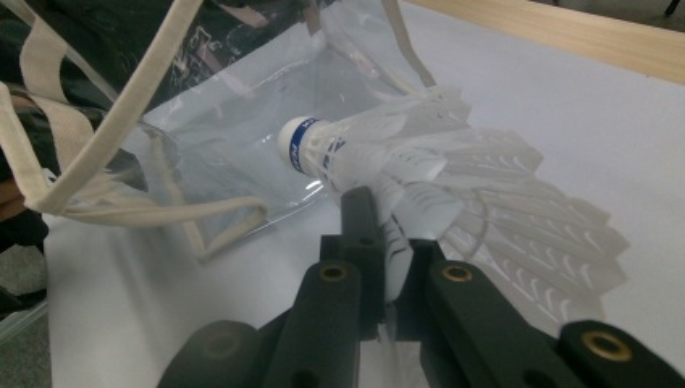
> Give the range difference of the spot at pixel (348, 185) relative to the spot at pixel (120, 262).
-16.4 centimetres.
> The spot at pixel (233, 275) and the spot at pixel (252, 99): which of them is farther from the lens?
The spot at pixel (252, 99).
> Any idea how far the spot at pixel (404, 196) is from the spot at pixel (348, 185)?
3.7 centimetres.
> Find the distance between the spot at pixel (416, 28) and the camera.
41.8 centimetres.
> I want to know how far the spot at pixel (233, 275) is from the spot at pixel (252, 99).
22.4 centimetres.
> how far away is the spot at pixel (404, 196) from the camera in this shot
10.6 centimetres.
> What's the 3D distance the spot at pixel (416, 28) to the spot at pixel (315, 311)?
43.0 centimetres.
